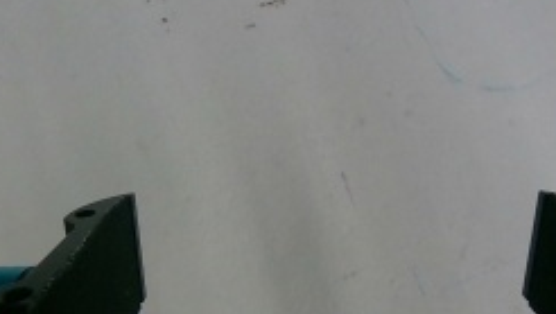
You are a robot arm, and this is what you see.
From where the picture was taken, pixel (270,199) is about 22.2 centimeters away.
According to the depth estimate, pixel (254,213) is 22.1 centimeters from the camera.
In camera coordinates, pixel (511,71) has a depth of 23.7 centimeters.
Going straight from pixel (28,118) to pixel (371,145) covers 16.0 centimeters.
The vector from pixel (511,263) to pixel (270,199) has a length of 11.3 centimeters.
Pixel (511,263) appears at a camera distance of 21.7 centimeters.
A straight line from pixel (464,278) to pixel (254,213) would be 9.8 centimeters long.
